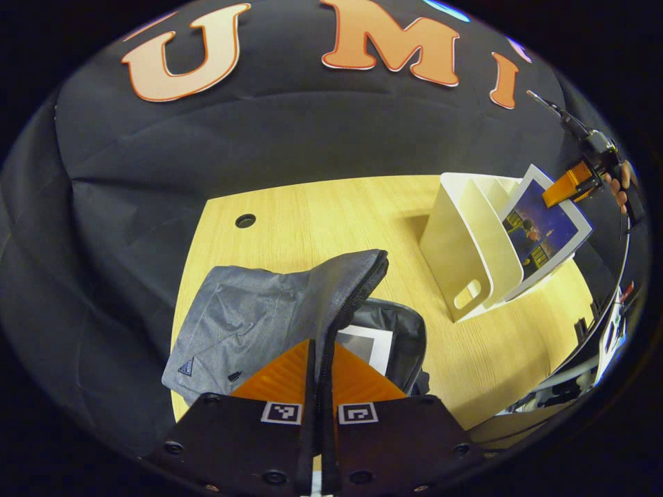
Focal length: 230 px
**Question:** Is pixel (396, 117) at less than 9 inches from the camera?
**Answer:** No

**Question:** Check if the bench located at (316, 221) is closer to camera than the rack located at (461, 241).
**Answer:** No

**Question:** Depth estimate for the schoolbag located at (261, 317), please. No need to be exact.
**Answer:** As far as I can tell, the schoolbag located at (261, 317) is 14 inches from the camera.

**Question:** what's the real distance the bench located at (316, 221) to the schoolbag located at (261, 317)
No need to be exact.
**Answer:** Measured in 3D, the distance from the bench located at (316, 221) to the schoolbag located at (261, 317) is 12 inches.

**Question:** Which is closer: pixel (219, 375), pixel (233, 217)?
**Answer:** Of pixel (219, 375) and pixel (233, 217), the shallower in depth is pixel (219, 375).

